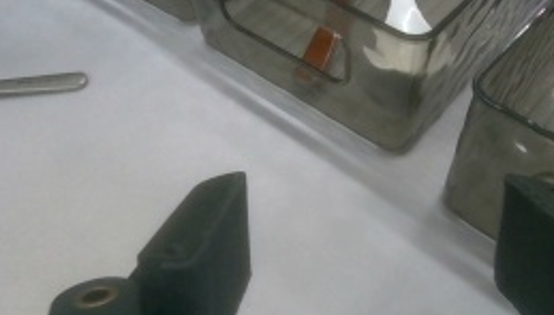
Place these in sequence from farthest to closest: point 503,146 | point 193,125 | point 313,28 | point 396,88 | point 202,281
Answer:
1. point 313,28
2. point 193,125
3. point 396,88
4. point 503,146
5. point 202,281

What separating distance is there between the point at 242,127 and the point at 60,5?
17.5 cm

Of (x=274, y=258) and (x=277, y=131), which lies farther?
(x=277, y=131)

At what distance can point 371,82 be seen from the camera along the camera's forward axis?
206mm

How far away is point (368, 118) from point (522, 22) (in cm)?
13.6

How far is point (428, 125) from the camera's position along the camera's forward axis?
23.7 centimetres

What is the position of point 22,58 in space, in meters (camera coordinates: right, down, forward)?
(-0.155, -0.060, 0.308)

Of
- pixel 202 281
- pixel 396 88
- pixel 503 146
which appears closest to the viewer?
pixel 202 281

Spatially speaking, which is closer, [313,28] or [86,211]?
[86,211]

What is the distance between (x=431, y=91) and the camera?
0.208m

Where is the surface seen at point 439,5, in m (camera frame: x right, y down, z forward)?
(0.107, -0.100, 0.297)

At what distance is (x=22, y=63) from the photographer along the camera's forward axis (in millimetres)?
305

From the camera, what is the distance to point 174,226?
80 mm

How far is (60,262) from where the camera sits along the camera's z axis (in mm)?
221

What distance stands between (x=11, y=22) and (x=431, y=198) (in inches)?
11.55

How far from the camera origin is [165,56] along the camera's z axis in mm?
297

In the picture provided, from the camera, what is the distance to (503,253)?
0.299 ft

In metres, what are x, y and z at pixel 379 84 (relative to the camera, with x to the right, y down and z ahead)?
(0.046, -0.032, 0.203)

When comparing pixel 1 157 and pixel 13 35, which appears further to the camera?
pixel 13 35

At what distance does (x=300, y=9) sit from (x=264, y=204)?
3.60 inches

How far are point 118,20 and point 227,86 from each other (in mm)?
101

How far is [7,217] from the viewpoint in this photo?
239 mm

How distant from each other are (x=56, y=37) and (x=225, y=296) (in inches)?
11.26
